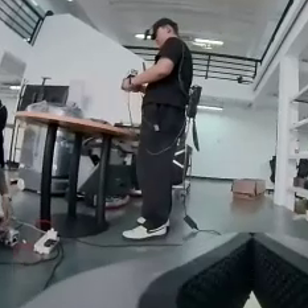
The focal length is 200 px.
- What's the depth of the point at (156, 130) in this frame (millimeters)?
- around 1428 mm
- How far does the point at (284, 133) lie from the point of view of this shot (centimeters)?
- around 232.1 cm
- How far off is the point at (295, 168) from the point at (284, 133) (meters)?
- around 0.543 m
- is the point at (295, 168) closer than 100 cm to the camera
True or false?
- false
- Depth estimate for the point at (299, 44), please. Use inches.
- around 78.0 in
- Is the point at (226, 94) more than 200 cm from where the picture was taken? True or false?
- true
